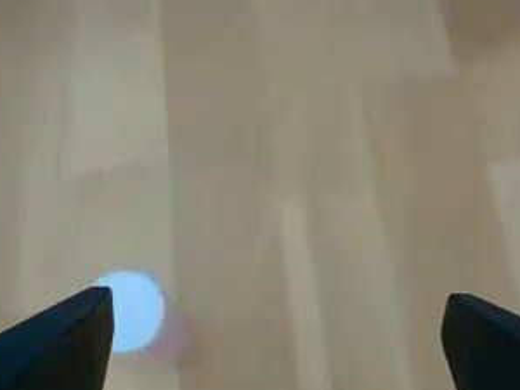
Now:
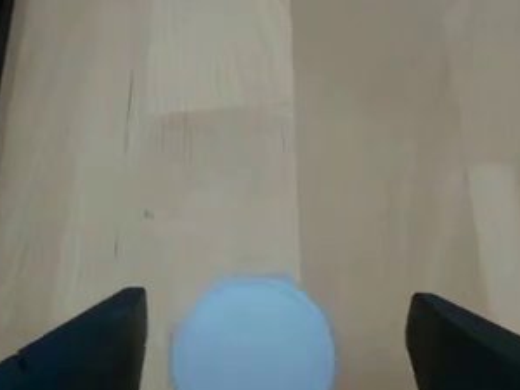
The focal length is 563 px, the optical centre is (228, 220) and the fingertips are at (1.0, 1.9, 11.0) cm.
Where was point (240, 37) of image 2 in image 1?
[133, 115]
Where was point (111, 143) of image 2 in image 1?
[48, 189]
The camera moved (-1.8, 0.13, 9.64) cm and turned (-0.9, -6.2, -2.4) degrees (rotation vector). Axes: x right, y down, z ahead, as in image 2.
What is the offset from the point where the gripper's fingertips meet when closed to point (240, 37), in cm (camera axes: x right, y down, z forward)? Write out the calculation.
In image 1: (133, 115)
Lens distortion: small
Corrected for the turn = (133, 115) rotated by (0.9, 6.2, 2.4) degrees = (199, 105)
Disparity in y = 105 - 37 = 68 px
Pixels from centre = 105 - 220 = -115 px
Depth = (focal length · move down - pixels from centre · move ahead) / disparity = (563 · 0.13 - (-115) · 9.64) / 68 = (73.19 - (-1108.6)) / 68 = 1181.79 / 68 = 17.4 cm
Right of the camera = (x - centre x) · depth / focal length = (240 - 228) · 17.4 / 563 = 0.4 cm
Down from the camera = (y - centre y) · depth / focal length = (37 - 220) · 17.4 / 563 = -5.7 cm
Offset = (right, down, depth) - fingertips = (0.4, -5.7, 17.4) - (1.0, 1.9, 11.0) = (-0.6, -7.6, 6.4) cm
Would the fingertips close on that exact spot? no
